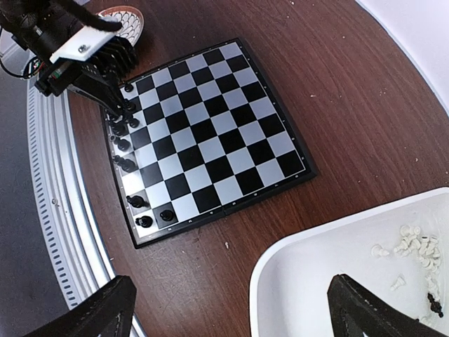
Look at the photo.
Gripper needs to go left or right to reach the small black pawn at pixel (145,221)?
Left

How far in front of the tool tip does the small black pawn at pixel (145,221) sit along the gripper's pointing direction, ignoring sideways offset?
19.2 cm

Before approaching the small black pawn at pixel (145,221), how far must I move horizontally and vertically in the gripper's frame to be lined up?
Left 11.6 cm; down 10.7 cm

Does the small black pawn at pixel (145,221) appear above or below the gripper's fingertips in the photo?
Above

